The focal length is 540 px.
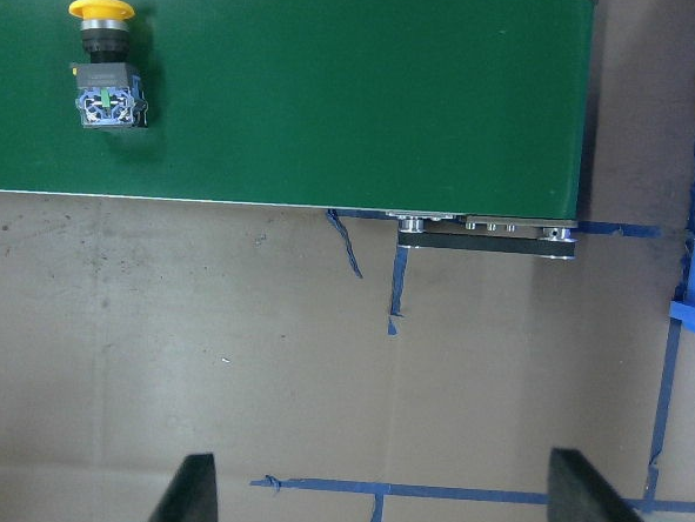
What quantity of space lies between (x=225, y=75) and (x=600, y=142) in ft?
0.989

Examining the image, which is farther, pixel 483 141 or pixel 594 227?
pixel 594 227

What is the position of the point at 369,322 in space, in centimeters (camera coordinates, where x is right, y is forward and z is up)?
(1.9, 46.1, -5.2)

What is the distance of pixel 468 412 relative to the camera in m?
0.469

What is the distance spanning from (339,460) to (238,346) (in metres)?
0.133

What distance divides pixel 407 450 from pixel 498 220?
222 mm

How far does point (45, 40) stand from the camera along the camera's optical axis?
370mm

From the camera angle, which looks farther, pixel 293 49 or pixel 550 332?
pixel 550 332

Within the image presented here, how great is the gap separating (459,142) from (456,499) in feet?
1.013

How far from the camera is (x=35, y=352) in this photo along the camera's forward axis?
461mm

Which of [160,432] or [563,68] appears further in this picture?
[160,432]

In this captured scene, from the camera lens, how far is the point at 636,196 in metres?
0.451

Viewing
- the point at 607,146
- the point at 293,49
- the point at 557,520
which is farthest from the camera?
the point at 607,146

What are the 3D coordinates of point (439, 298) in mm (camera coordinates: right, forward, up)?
(77, 459, -31)

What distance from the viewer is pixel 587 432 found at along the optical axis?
0.472m

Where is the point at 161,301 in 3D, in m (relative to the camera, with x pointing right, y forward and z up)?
(-0.157, 0.457, -0.034)

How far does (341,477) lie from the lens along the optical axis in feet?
1.558

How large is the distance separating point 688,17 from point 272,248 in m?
0.385

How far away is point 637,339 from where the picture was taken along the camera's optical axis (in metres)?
0.464

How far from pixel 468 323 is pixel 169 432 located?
27.4cm

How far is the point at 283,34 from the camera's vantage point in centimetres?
36.8

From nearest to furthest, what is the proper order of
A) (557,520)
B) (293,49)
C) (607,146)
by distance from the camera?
(557,520) < (293,49) < (607,146)

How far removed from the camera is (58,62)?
371 millimetres
